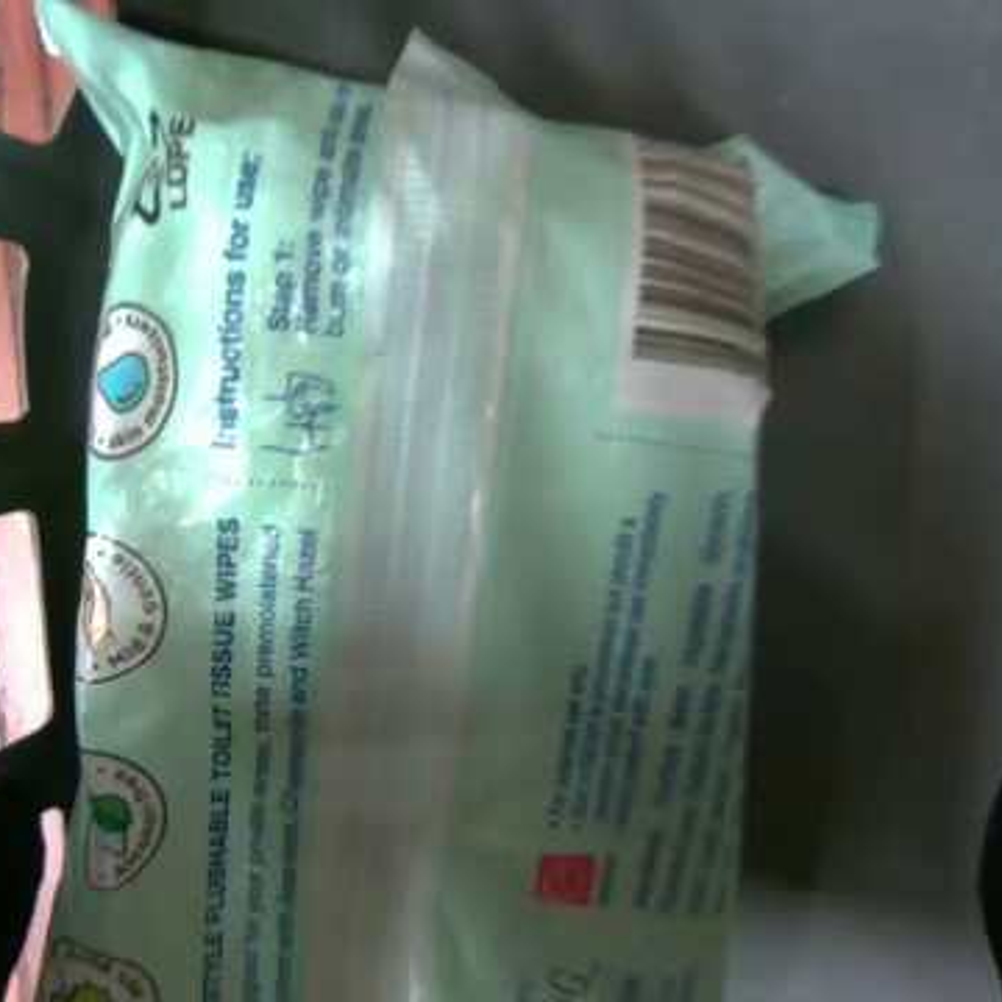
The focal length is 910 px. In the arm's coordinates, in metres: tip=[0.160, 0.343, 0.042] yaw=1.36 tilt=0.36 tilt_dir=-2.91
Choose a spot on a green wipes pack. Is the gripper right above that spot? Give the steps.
Green wipes pack: pixel (427, 391)
Where the gripper would land: (496, 823)
Error right in the image ≈ -0.003 m
Error up in the image ≈ 0.045 m
Image right, in the arm's axes = (cos(yaw), sin(yaw)) = (cos(1.36), sin(1.36)) = (0.209, 0.978)
Image up, in the arm's axes = (-sin(yaw), cos(yaw)) = (-0.978, 0.209)
Move = error right · image right + error up · image up = -0.003 · (0.209, 0.978) + 0.045 · (-0.978, 0.209) = (-0.045, 0.006) m
New position = tip + move = (0.160, 0.343) + (-0.045, 0.006) = (0.115, 0.349) m
Distance to move = √((-0.045)² + 0.006²) = 0.045 m
Lined up (within 0.02 m)? 0.045 ≥ 0.02, so no
